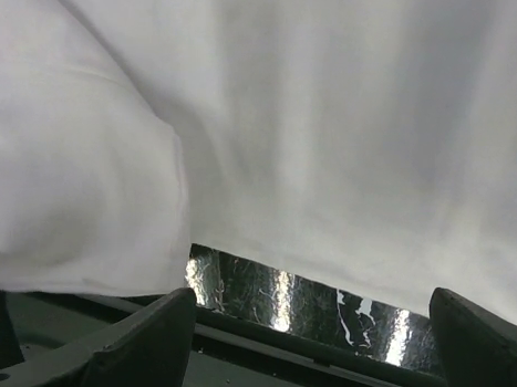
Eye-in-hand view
Operator: Looking at the image, how far left or right of the fingertips is the white fabric at x=399, y=136? Tell me briefly.
Robot: 1.2 inches right, roughly.
Operator: What distance along the pointing axis separates the jaws from the white fabric at x=399, y=136? Tell me briefly.
Robot: 1.9 inches more.
